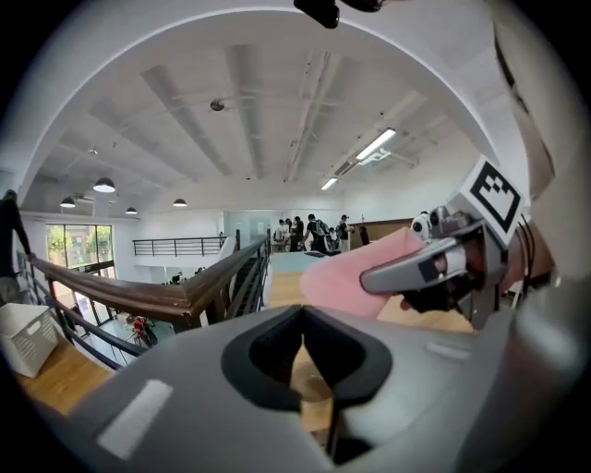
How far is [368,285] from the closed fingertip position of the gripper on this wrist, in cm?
7.3

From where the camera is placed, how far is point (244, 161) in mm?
4377

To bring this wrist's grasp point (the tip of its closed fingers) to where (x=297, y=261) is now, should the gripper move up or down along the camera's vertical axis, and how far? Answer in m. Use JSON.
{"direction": "down", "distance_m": 0.282}

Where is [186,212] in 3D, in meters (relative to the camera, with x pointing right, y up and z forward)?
(-4.815, 1.007, 4.911)

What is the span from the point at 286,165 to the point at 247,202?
2.23 meters

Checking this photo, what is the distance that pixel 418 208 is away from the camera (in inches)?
118.51

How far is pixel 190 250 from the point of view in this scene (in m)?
5.01

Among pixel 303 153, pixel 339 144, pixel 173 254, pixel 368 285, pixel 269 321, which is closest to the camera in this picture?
pixel 269 321

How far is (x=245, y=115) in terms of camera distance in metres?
2.37

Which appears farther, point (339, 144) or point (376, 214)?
point (376, 214)

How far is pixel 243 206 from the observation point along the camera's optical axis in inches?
217.12

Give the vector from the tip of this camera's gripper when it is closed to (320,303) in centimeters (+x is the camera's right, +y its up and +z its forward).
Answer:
(1.8, -2.7, 4.5)

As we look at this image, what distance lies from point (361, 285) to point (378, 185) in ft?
17.56

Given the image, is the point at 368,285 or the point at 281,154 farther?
the point at 281,154

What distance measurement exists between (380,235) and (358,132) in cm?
323.1

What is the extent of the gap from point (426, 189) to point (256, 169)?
17.887 ft

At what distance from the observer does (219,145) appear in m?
3.34

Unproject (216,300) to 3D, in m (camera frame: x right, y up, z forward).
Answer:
(-0.267, -0.210, 0.385)

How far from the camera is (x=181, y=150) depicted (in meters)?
2.98

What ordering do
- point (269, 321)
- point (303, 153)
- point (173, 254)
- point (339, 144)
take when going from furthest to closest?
point (173, 254) > point (303, 153) > point (339, 144) > point (269, 321)

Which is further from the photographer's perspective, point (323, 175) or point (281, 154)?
point (323, 175)

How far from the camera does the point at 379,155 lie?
9.262ft

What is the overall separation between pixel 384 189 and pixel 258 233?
5139 mm

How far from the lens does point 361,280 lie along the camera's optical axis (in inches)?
5.73

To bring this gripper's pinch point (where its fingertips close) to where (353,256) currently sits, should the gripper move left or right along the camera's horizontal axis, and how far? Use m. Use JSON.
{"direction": "right", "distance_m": 0.056}

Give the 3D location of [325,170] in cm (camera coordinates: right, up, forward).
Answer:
(101.4, 253.5, 505.5)
